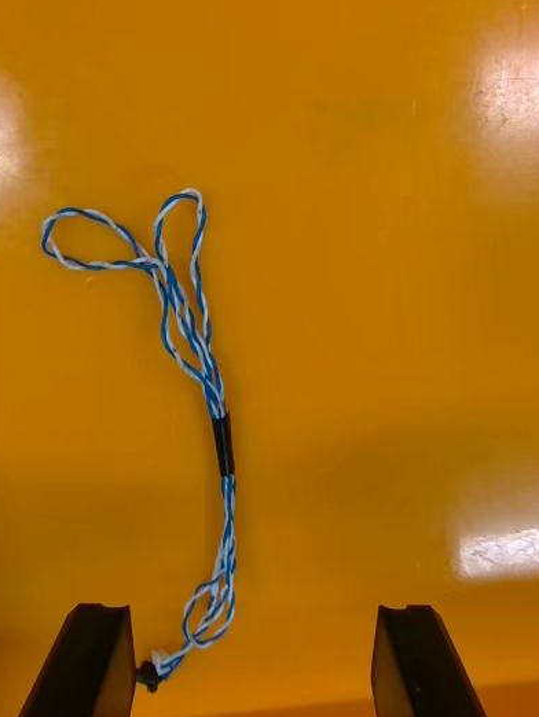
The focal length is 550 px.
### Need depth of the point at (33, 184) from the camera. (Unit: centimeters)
14 centimeters

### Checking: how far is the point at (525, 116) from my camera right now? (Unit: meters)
0.15 meters

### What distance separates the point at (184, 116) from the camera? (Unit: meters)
0.14 meters

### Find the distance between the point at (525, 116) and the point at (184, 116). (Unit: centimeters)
9 centimeters

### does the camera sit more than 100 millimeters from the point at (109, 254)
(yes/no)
Yes

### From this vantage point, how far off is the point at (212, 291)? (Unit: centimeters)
15 centimeters

